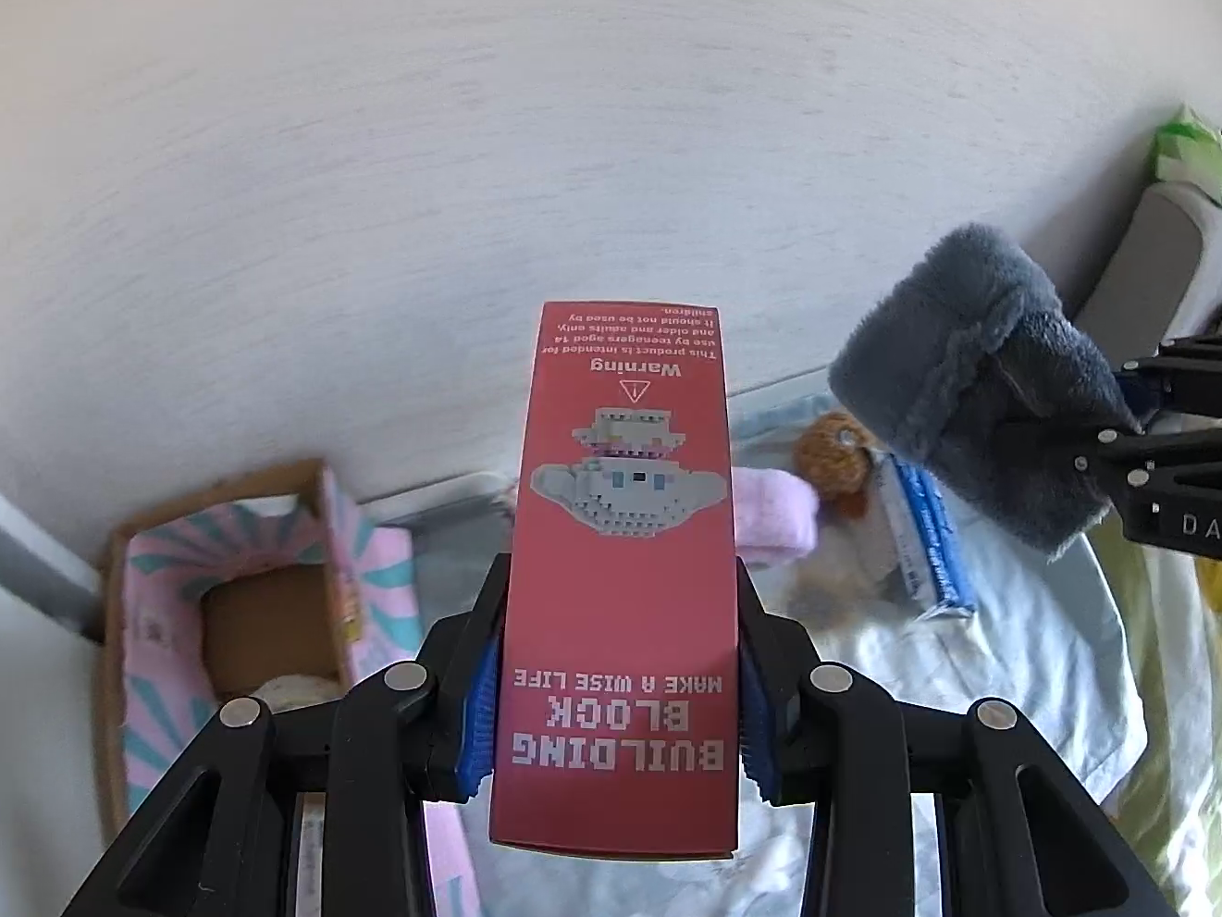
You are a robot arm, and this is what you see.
Query: In a horizontally flipped, selfie-style version of this photo, is the brown plush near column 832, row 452 on the left or right?
Result: left
Query: If you stood where the camera is, facing the same way, which way, right or left, would you turn your head to look straight at the brown plush?
Result: right
